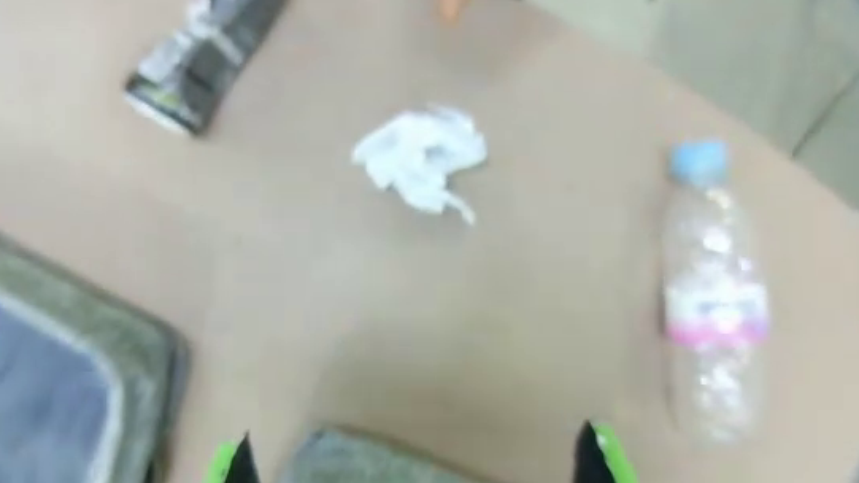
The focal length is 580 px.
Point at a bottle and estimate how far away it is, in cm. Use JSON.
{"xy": [712, 283], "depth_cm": 28.3}
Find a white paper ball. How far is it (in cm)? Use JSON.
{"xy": [421, 158], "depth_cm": 29.7}
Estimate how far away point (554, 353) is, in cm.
32.9
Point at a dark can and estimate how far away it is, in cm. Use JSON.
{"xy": [207, 42], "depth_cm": 28.7}
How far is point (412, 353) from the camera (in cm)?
33.3
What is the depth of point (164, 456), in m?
0.343
